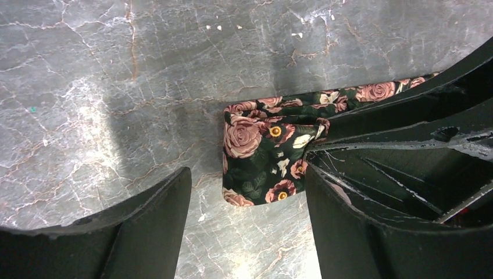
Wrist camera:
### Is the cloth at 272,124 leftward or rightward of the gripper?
Looks like right.

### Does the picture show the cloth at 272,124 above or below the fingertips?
The cloth at 272,124 appears above the fingertips in the picture.

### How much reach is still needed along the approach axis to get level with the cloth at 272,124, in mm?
15mm in the pointing direction.

